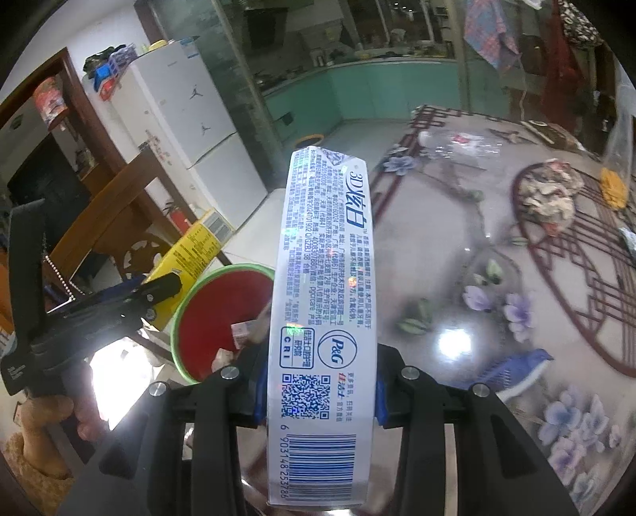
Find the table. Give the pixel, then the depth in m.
(456, 310), 0.209 m

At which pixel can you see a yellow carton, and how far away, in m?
(190, 254), 0.204 m

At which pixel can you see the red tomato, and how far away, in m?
I can't answer that: there isn't a red tomato in the photo.

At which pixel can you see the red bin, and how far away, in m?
(214, 313), 0.491 m

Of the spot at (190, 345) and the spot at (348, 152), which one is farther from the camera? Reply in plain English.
Out of the spot at (348, 152) and the spot at (190, 345), the one further from the camera is the spot at (348, 152).

